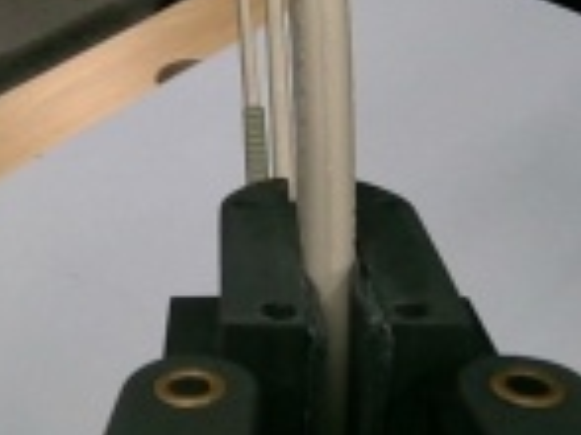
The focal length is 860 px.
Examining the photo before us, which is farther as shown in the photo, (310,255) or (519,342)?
(519,342)

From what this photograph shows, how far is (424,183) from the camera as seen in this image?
1.730ft

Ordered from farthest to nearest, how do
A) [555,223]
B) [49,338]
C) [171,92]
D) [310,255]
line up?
[171,92] → [555,223] → [49,338] → [310,255]

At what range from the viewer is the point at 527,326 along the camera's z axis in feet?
1.479

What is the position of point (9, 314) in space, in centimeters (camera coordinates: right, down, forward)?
(-14.7, 5.1, 43.9)

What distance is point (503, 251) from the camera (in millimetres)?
490

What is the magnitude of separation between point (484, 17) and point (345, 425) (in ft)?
2.053

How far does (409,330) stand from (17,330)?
0.387 m

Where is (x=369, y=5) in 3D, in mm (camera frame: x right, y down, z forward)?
(61, -167, 680)

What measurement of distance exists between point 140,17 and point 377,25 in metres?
1.228

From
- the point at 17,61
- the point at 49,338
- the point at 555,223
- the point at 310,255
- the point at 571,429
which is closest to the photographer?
the point at 571,429

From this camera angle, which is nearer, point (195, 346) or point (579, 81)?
point (195, 346)

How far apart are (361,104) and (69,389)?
0.931ft

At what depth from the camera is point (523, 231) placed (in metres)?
0.503

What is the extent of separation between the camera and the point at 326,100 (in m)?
0.087

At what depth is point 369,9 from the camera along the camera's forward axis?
67.4 cm

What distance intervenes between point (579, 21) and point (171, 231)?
1.234 ft

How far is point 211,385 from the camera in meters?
0.072

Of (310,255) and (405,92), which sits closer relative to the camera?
(310,255)

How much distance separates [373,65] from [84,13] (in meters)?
1.311

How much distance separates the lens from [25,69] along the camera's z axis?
5.388ft

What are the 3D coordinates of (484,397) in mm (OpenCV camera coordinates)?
(16, 15, 73)

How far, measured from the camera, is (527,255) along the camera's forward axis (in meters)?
0.489
